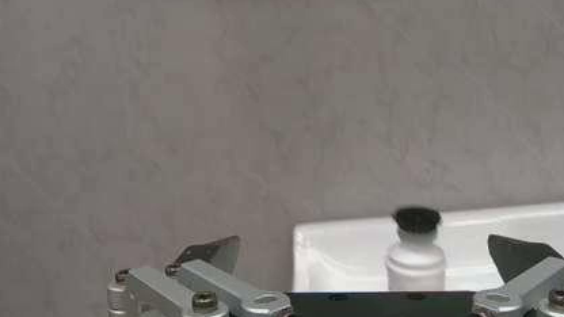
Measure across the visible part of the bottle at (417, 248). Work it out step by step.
Actual size ≈ 3.4 cm
Opposite edges: (389, 248), (441, 248)
Size in pixels = 441 - 389 = 52 px
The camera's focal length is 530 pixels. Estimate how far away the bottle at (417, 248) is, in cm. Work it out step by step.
Distance from the camera = focal length · actual size / size in pixels = 530 · 3.4 / 52 = 34.7 cm
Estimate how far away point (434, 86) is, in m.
0.52
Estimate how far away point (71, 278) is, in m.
0.56
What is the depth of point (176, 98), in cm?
52.0
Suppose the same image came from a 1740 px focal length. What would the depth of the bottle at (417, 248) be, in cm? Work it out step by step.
Distance from the camera = focal length · actual size / size in pixels = 1740 · 3.4 / 52 = 113.8 cm
